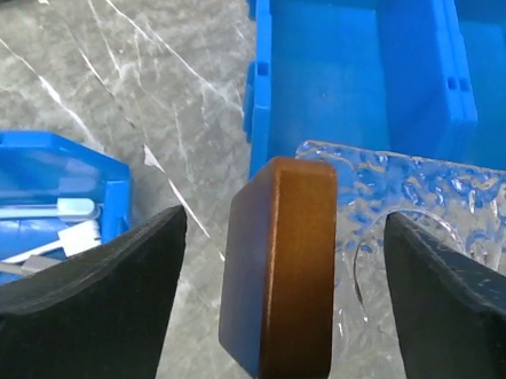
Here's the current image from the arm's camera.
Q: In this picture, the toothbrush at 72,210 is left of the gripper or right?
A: left
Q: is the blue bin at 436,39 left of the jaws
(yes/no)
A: No
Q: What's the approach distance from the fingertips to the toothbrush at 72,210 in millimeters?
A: 105
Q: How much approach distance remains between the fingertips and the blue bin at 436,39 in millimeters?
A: 221
